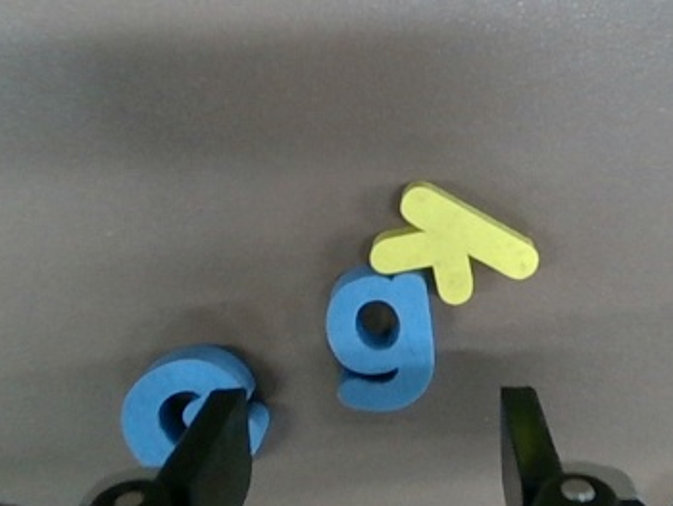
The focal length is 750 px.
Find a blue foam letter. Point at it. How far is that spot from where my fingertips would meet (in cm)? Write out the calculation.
Where the fingertips would meet: pixel (372, 426), depth ≈ 16.4 cm
Blue foam letter: pixel (389, 368), depth ≈ 16.6 cm
Forward = object depth - fingertip depth = 16.6 - 16.4 = 0.2 cm
Right of the fingertips ≈ 0.4 cm
Down from the fingertips ≈ -1.2 cm
Distance = sqrt(forward^2 + right^2 + down^2) = sqrt(0.2^2 + 0.4^2 + (-1.2)^2) = 1.3 cm
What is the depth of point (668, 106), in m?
0.162
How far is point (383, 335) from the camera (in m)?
0.172
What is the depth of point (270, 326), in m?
0.171
